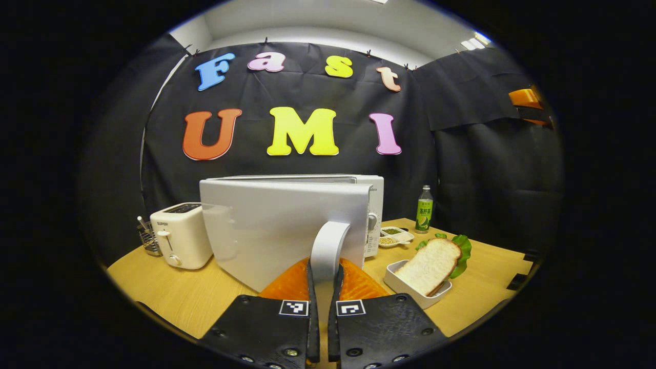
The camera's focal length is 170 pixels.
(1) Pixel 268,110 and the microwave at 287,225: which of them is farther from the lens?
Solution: Pixel 268,110
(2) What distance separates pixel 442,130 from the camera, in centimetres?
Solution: 85.4 cm
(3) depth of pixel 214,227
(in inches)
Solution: 9.3 in
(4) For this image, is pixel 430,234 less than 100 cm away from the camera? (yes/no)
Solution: Yes
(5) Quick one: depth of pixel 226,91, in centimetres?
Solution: 59.9 cm
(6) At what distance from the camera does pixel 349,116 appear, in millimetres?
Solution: 785 mm
